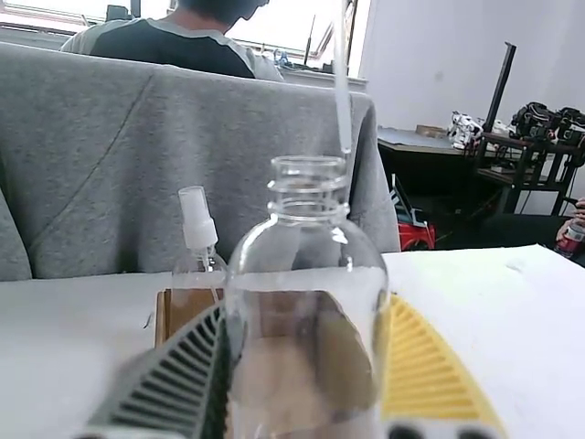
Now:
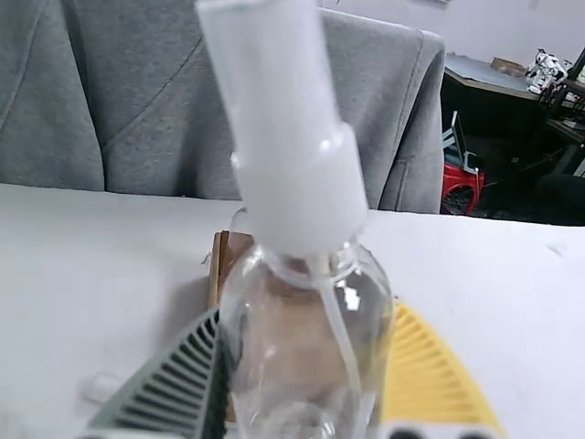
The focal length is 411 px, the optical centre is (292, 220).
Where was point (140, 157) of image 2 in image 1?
[72, 252]
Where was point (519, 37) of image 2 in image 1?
[433, 104]
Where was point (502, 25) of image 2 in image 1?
[416, 97]
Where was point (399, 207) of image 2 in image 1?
hidden
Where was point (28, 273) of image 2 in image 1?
out of view
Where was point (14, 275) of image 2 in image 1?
out of view
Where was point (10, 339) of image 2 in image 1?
out of view
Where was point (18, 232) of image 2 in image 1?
out of view
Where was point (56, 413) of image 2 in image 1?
out of view
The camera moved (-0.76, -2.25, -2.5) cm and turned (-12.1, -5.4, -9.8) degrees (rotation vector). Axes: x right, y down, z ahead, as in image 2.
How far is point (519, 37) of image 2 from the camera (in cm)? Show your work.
In image 1: (433, 104)
Lens distortion: small
Corrected for the turn = (433, 104) rotated by (12.1, 5.4, 9.8) degrees = (520, 30)
Parallax in y = 30 - 37 = -7 px, too small to triangulate
Depth by eye ~ 204.9 cm
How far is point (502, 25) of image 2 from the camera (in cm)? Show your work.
In image 1: (416, 97)
Lens distortion: small
Corrected for the turn = (416, 97) rotated by (12.1, 5.4, 9.8) degrees = (503, 18)
Parallax in y = 18 - 25 = -7 px, too small to triangulate
Depth by eye ~ 200.6 cm
